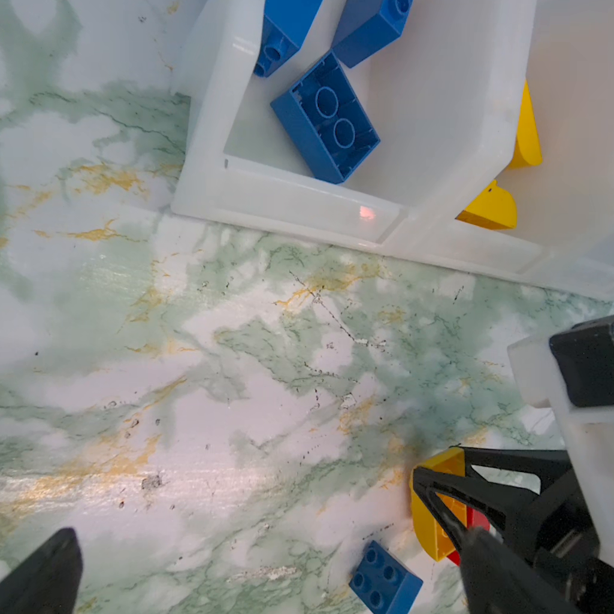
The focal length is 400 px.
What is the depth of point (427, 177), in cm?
19.0
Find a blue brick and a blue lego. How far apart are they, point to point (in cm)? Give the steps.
Blue brick: pixel (377, 8), depth ≈ 18.3 cm
Blue lego: pixel (321, 115), depth ≈ 19.3 cm
Offset across the image ≈ 4.7 cm
Depth offset = 19.3 − 18.3 = 1.0 cm
Straight-line distance = √(offset across the image² + depth offset²) = √(4.7² + 1.0²) = 4.8 cm
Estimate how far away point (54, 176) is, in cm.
16.6
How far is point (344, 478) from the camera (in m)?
0.257
